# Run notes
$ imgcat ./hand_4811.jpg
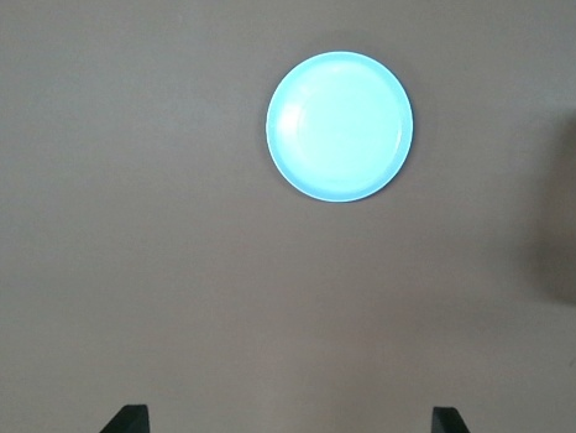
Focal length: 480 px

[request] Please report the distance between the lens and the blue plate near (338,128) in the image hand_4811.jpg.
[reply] 63 cm
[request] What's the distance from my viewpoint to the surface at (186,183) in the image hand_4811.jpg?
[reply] 67 cm
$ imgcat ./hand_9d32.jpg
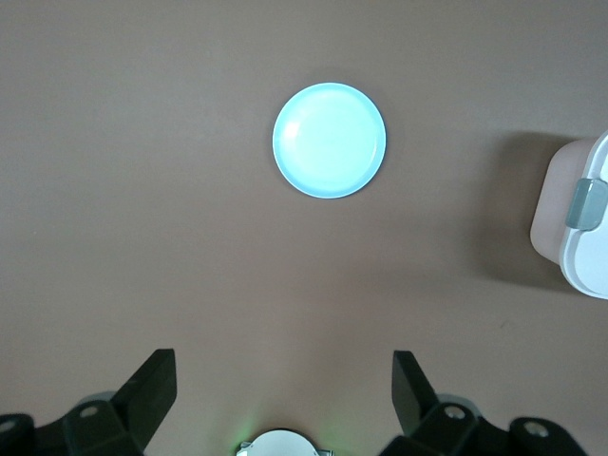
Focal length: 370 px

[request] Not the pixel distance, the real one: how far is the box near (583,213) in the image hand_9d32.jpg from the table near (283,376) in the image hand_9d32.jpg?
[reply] 56 cm
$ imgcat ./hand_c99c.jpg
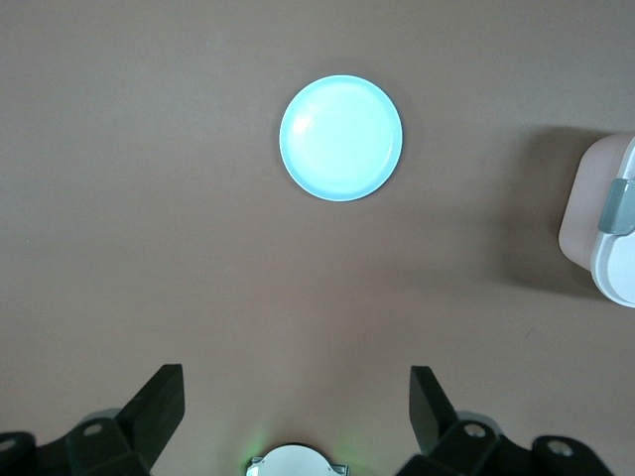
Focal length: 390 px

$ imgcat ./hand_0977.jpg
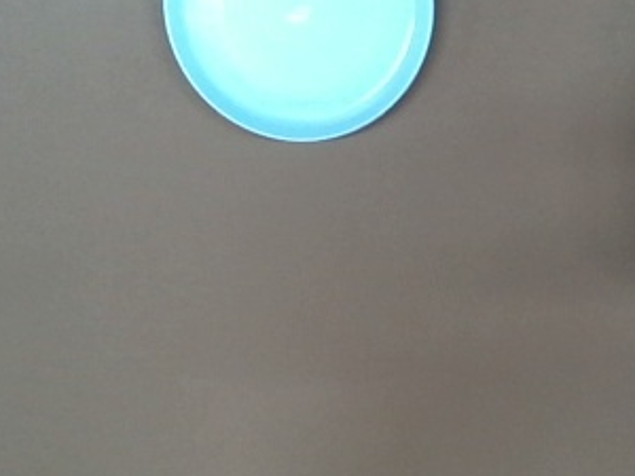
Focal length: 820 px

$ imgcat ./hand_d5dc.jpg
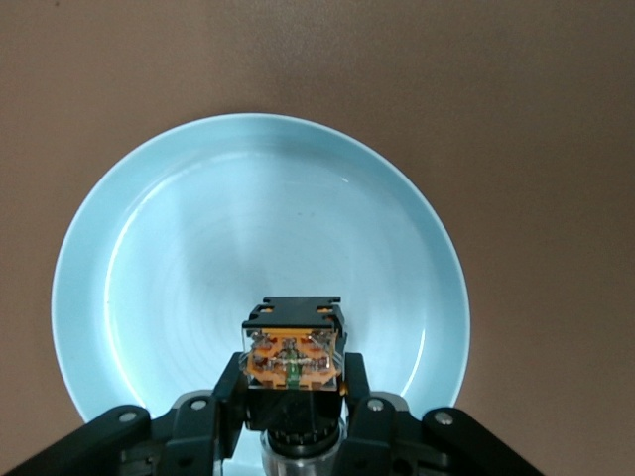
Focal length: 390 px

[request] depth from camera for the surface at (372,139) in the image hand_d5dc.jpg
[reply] 18 cm
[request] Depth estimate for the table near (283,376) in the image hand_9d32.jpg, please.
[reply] 71 cm
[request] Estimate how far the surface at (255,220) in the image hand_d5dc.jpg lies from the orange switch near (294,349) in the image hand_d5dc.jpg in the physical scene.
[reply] 7 cm
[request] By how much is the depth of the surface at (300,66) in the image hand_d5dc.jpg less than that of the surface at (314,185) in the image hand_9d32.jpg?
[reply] 46 cm
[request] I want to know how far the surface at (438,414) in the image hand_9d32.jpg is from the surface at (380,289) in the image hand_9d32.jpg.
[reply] 57 cm
